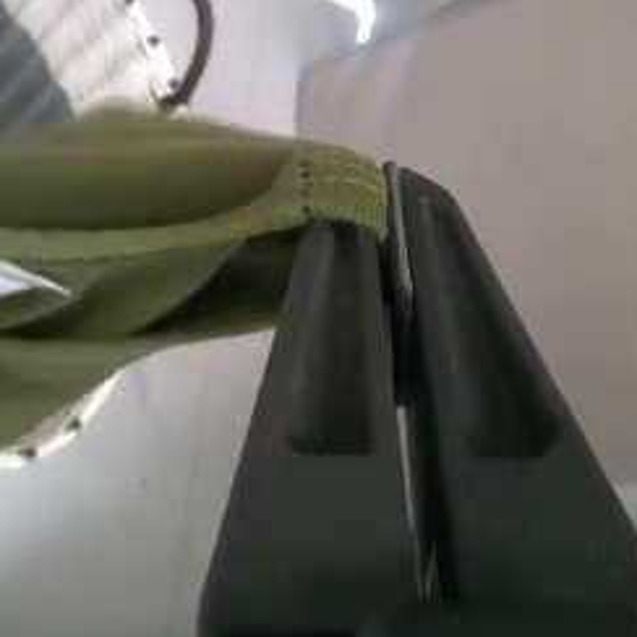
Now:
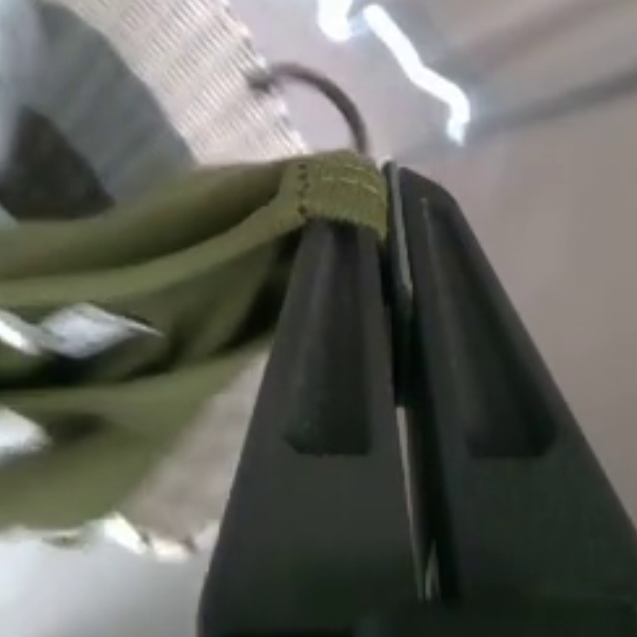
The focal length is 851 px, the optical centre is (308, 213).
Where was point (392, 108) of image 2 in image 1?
[296, 18]
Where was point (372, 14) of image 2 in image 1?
out of view
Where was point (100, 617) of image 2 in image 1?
out of view
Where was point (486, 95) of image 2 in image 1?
out of view
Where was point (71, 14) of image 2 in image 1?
out of view
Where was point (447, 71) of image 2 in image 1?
out of view
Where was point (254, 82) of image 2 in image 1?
out of view
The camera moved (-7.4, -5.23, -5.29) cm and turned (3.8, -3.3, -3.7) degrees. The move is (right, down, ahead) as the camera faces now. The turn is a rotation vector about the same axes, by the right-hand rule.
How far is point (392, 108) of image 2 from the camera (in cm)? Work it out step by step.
In image 1: (296, 18)
Lens distortion: small
Without the rotation = (296, 18) rotated by (-3.8, 3.3, 3.7) degrees = (356, 78)
Shift in x = 356 - 392 = -36 px
Pixels from centre = 356 - 308 = 48 px
Depth = (focal length × move right - pixels from centre × move ahead) / shift = (851 × (-7.4) - 48 × (-5.29)) / (-36) = (-6297.4 - (-253.92)) / (-36) = -6043.48 / (-36) = 167.9 cm
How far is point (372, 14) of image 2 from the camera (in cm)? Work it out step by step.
In image 1: out of view, so can't triangulate
Depth ≈ 162.5 cm
